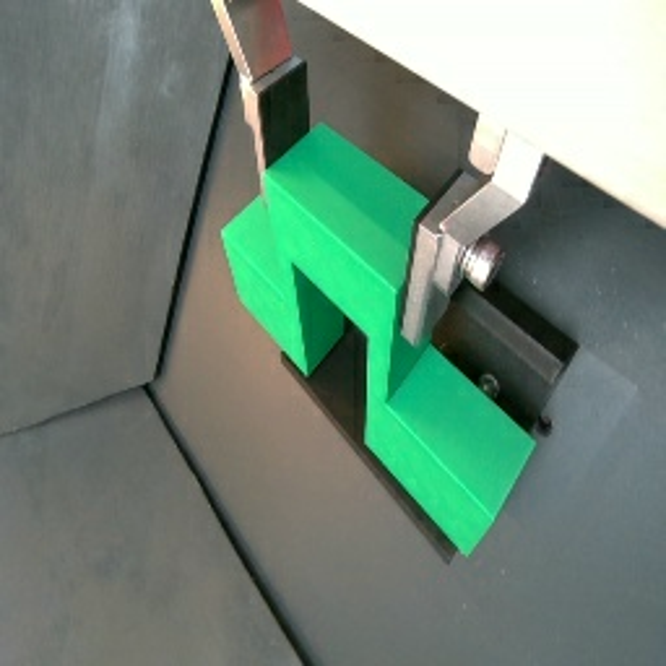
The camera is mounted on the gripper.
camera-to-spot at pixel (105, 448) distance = 375 millimetres.
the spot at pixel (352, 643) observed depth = 264 millimetres.
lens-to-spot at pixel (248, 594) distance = 306 millimetres.
